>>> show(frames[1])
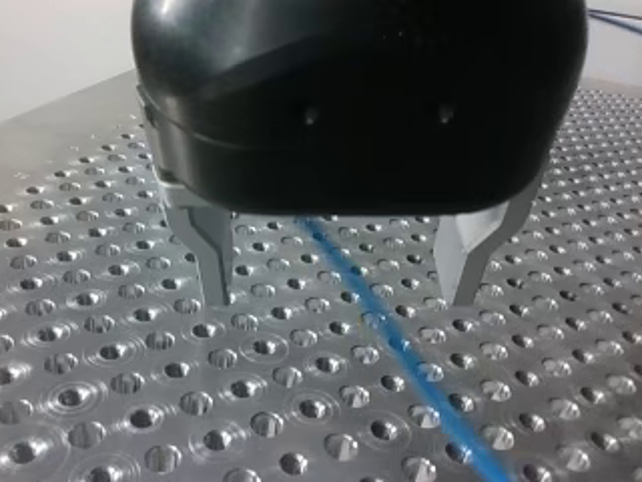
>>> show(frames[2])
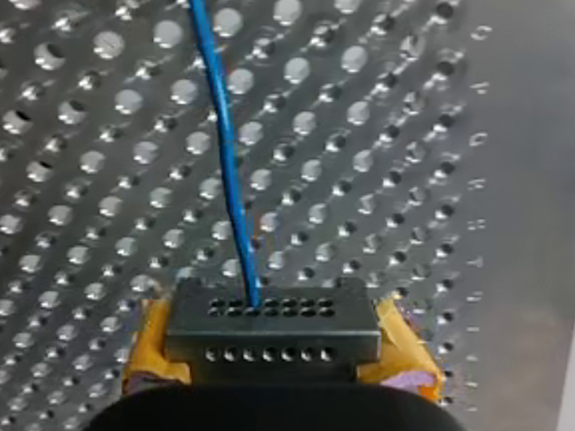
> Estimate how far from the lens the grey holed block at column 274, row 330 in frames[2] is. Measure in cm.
About 12.0 centimeters from the camera.
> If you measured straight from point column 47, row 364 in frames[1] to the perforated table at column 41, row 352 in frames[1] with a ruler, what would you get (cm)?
0.5 centimeters
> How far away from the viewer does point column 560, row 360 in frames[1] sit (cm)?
Approximately 20.6 centimeters.
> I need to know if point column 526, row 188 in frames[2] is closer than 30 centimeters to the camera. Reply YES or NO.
YES
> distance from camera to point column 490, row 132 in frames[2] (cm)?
Roughly 23.1 centimeters.
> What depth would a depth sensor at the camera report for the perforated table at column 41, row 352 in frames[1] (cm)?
I'd say 16.9 centimeters.
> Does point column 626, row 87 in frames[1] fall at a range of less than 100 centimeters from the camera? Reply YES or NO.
YES
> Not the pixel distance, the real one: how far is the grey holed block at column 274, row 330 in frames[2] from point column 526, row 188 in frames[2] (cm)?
About 16.3 centimeters, straight-line.
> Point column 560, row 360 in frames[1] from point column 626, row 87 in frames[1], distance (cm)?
I get 52.6 centimeters.
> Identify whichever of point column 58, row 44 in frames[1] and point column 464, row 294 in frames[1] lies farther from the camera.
Farther: point column 58, row 44 in frames[1]
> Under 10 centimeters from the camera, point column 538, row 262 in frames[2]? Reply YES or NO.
NO
